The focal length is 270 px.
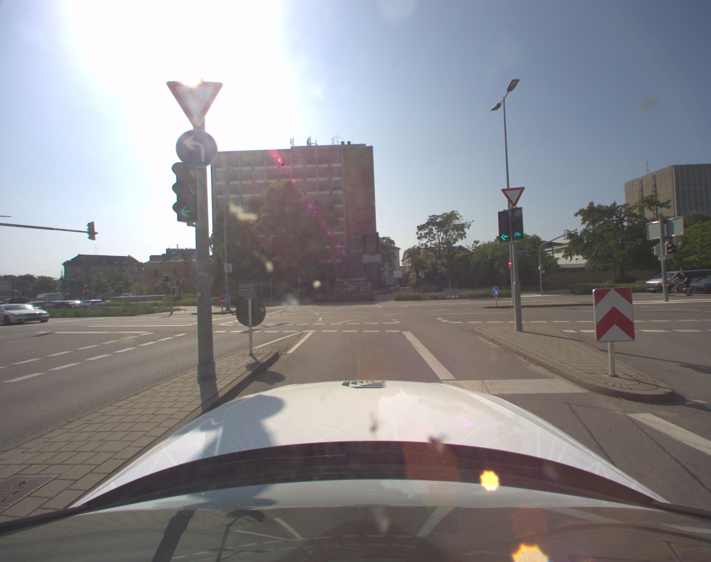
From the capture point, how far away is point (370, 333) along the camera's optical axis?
8.08m

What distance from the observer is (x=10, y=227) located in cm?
1373

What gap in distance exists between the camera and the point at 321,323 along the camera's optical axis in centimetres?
1113

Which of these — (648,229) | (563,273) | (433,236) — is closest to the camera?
(648,229)

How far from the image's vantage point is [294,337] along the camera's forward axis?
7.94 metres

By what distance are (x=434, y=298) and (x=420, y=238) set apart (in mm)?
31565

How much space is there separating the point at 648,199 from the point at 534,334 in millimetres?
44856

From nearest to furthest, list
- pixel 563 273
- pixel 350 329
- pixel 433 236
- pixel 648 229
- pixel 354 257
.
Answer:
pixel 350 329
pixel 648 229
pixel 563 273
pixel 433 236
pixel 354 257

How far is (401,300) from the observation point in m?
29.9

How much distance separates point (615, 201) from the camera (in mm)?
34304

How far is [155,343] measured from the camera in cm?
813

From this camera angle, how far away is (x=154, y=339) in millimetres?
8991

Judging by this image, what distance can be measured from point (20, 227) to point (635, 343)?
2572 cm

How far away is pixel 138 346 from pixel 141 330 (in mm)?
4487

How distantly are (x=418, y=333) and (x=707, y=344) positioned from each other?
19.6ft

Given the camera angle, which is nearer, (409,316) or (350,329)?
(350,329)

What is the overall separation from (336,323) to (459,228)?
170ft

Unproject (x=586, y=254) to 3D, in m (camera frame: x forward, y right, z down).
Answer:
(37.88, 32.13, -3.52)

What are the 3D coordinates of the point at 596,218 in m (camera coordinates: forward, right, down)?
(36.96, 32.82, -8.39)

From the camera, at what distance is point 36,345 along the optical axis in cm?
892

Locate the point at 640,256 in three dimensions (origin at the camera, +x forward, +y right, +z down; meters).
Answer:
(31.98, 33.63, -2.67)

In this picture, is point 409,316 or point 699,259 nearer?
point 409,316

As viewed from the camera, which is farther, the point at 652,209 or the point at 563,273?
the point at 563,273
